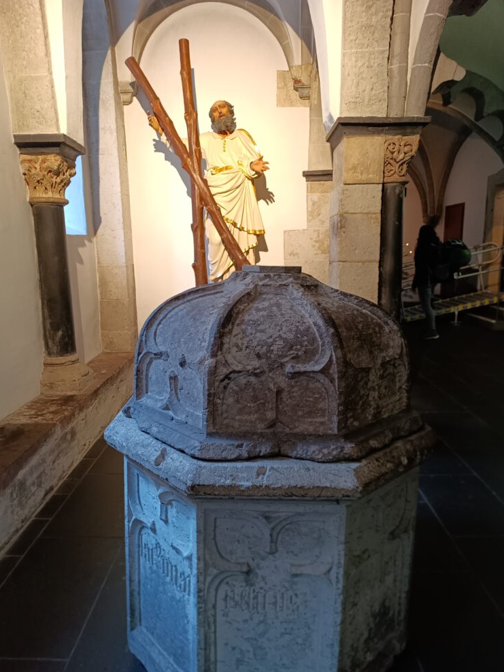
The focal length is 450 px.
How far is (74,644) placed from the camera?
156cm

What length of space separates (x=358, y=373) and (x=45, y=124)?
2.70 m

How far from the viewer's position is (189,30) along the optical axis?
480cm

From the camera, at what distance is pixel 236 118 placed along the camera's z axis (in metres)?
4.90

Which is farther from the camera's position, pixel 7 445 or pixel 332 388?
pixel 7 445

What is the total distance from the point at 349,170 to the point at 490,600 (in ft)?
8.52

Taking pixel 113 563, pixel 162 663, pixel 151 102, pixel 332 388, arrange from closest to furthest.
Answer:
1. pixel 332 388
2. pixel 162 663
3. pixel 113 563
4. pixel 151 102

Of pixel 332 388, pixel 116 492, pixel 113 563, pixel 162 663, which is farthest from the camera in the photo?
pixel 116 492

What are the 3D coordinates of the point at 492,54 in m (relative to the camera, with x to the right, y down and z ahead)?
(3.10, -3.62, 5.76)

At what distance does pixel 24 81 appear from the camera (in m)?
2.76

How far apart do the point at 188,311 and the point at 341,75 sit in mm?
2491

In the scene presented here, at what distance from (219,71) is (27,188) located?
2.89 m

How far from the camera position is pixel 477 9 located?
5.02 meters

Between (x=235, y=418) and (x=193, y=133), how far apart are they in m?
3.93

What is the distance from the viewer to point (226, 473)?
1.08 m

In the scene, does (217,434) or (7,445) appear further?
(7,445)

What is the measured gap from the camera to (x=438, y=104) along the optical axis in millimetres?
6716

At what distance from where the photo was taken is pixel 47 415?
2.70 metres

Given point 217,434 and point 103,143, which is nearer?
point 217,434

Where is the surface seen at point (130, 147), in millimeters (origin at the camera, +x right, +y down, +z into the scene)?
(-1327, -2049, 4881)

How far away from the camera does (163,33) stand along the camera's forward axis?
4.79 m

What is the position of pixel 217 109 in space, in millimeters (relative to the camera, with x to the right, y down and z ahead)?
(-340, -2220, 4384)

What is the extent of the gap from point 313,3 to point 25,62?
6.45 feet
